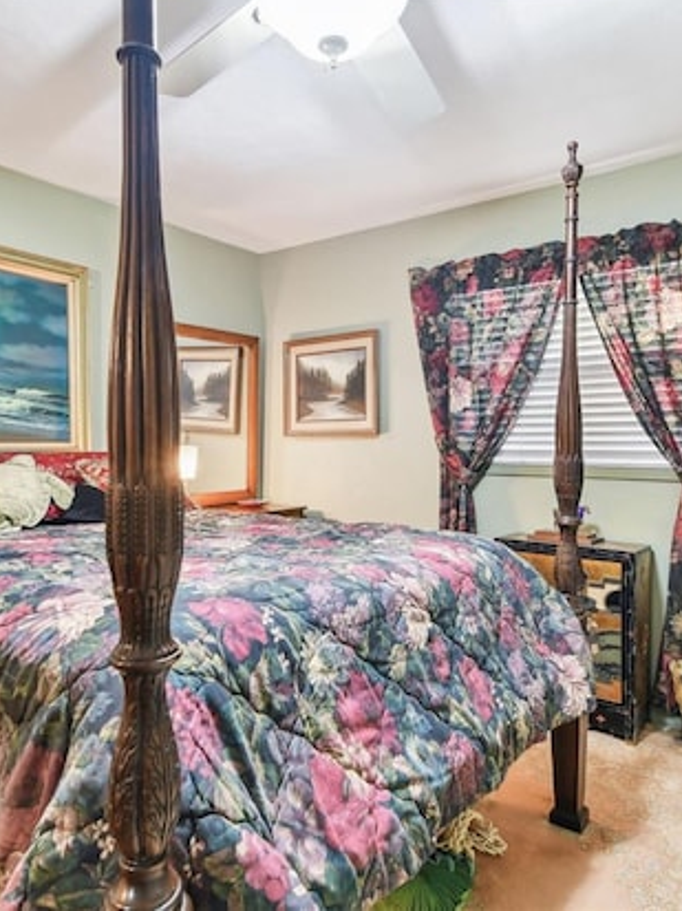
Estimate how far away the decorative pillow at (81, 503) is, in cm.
282.2
